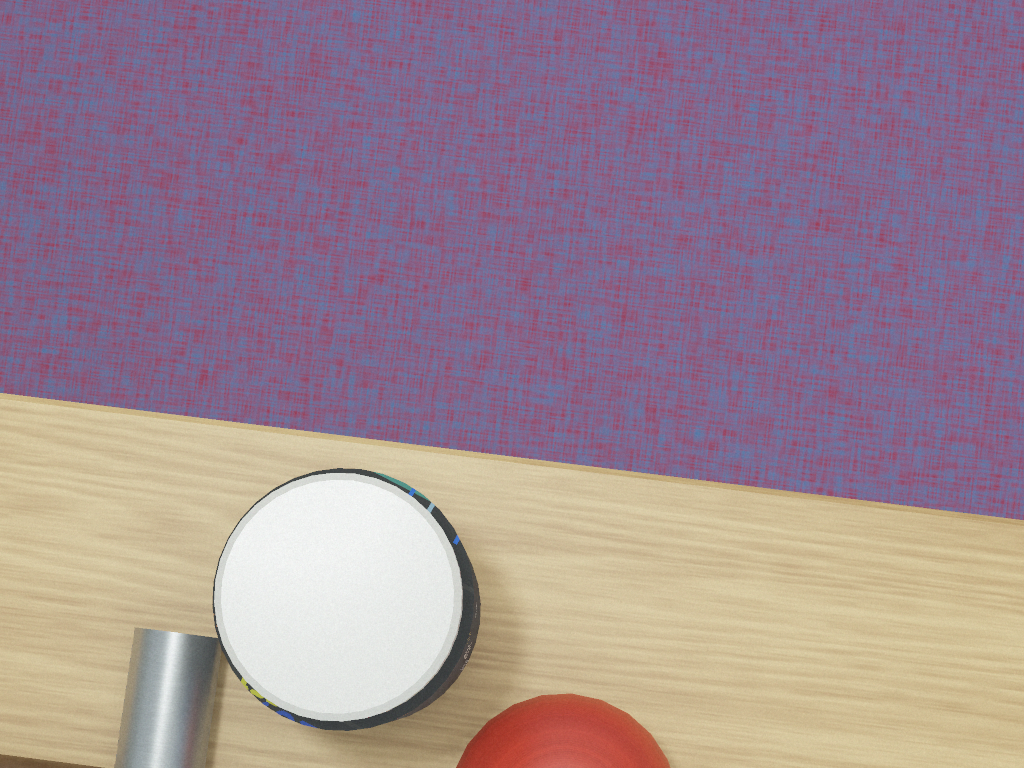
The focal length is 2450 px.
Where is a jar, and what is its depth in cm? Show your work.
Pixel: (345, 600)
Edge pixels: (219, 638), (469, 559)
Size in the image = √((469 - 219)² + (638 - 559)²) = 262 px
Physical size ≈ 7.0 cm
Distance from the camera = focal length · physical size / size in the image = 2450 · 7.0 / 262 = 65.5 cm
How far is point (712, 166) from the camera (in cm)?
138.6
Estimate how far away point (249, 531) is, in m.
0.63
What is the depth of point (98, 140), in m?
1.39
